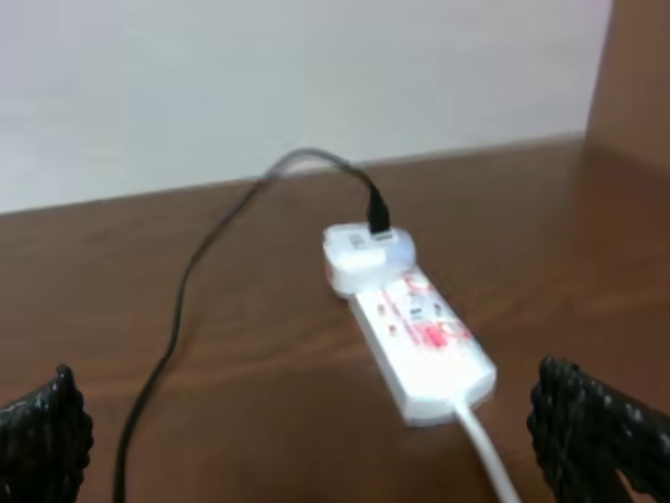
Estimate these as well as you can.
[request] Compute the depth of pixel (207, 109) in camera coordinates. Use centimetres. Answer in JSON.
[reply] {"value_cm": 55.3}
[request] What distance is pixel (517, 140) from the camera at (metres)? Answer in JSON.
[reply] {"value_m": 0.697}
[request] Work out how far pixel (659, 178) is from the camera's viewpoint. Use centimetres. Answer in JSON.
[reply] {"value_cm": 58.0}
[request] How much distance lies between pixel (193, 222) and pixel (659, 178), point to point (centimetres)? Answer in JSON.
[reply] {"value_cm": 56.5}
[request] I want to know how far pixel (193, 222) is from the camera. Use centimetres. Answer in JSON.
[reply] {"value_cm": 51.3}
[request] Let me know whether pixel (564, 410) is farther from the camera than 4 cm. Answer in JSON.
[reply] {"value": true}
